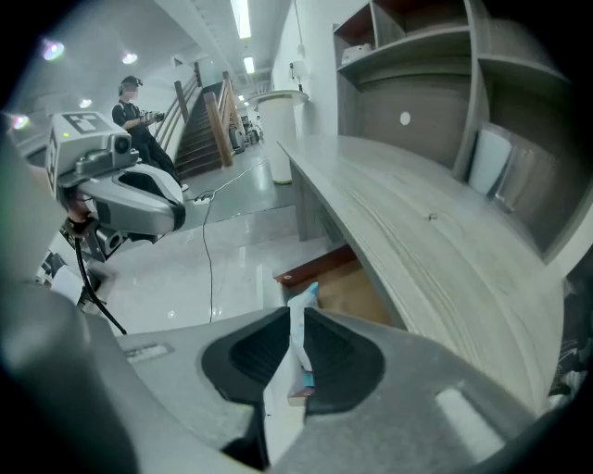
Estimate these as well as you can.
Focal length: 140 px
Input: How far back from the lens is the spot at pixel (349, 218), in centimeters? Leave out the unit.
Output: 12.3
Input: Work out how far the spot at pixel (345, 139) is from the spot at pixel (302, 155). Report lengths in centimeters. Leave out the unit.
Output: 34.0
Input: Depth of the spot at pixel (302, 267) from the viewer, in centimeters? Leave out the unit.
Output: 22.4
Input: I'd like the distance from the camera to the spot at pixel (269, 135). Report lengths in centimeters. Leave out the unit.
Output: 99.3
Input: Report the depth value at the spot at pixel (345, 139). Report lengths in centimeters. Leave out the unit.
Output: 50.8
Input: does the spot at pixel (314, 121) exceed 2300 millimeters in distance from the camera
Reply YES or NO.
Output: NO.
